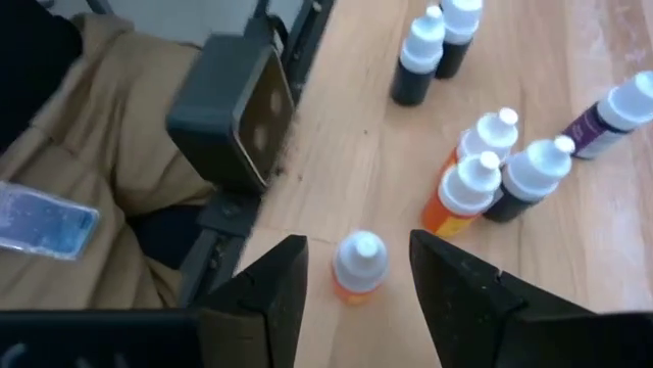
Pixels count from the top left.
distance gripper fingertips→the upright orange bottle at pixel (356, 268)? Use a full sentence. Distance from the claw tips to the upright orange bottle at pixel (356, 268) is estimated at 0.015 meters.
